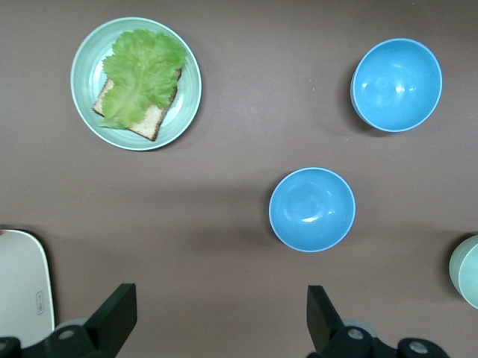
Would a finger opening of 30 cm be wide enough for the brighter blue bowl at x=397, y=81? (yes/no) yes
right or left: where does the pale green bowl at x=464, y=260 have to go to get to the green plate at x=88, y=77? left
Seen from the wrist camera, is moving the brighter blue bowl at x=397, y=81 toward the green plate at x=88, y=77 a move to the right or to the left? left
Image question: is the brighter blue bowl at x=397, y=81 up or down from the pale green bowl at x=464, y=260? up
